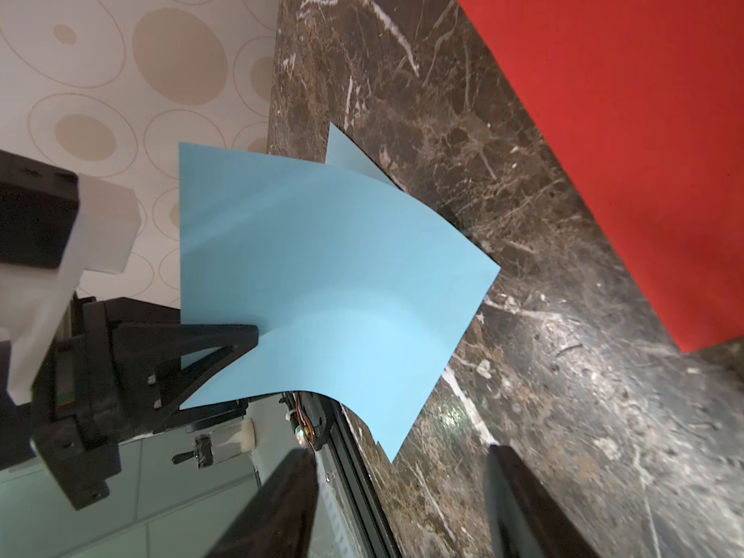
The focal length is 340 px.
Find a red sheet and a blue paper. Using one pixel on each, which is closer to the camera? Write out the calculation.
Red sheet: pixel (701, 89), depth ≈ 10.1 cm
Blue paper: pixel (316, 256), depth ≈ 21.5 cm
Compare the depths: 10.1 < 21.5
Answer: red sheet
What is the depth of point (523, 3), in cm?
14.6
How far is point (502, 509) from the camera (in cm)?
8.0
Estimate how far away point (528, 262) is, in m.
0.154
